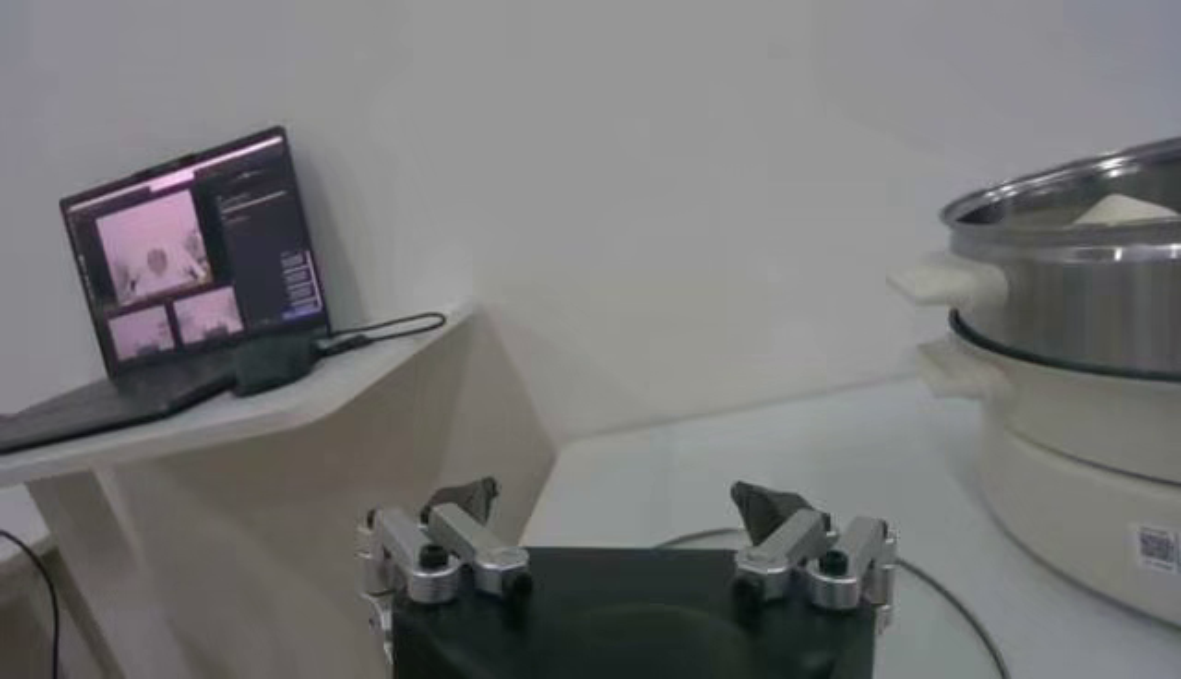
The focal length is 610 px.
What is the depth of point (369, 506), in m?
0.859
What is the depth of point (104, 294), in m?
0.795
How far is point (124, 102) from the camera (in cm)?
76.2
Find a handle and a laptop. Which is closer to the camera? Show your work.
Handle: pixel (945, 281), depth: about 34.8 cm
Laptop: pixel (190, 244), depth: about 75.8 cm
Compare the depths: 34.8 < 75.8
Closer: handle
